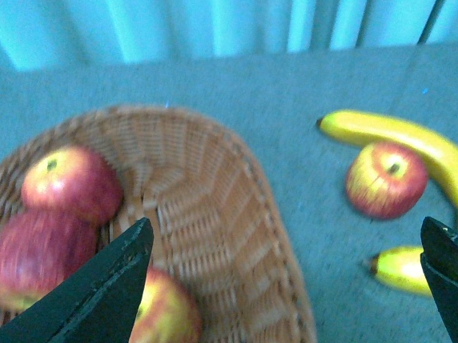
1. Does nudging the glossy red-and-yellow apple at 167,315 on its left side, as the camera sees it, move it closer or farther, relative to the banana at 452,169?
closer
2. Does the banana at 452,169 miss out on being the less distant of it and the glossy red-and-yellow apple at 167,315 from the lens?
yes
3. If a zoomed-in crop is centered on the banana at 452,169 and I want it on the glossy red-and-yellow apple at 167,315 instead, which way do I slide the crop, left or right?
left
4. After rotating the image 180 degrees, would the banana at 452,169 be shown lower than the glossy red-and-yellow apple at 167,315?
yes
